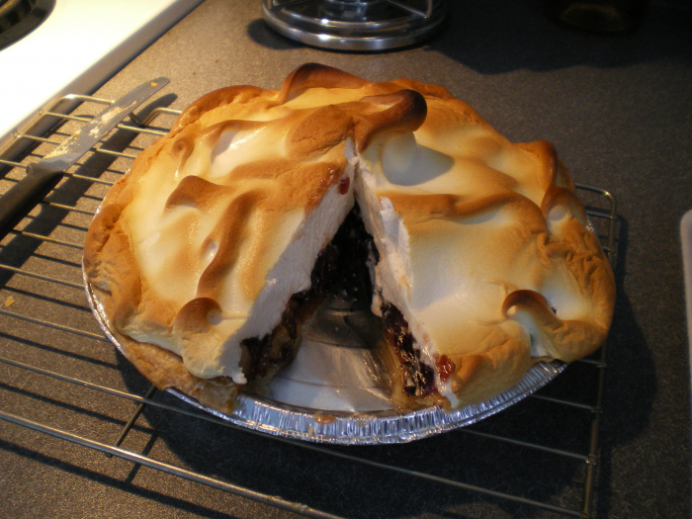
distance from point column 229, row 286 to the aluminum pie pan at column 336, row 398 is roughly 0.07 meters
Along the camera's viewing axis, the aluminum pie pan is 0.30 meters out.
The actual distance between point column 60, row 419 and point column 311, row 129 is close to 0.18 meters.
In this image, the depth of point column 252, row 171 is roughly 0.32 meters.
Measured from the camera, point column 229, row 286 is 0.28 meters away.
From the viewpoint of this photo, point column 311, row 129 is 0.32 meters away.
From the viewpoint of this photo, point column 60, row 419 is 0.30 meters away.
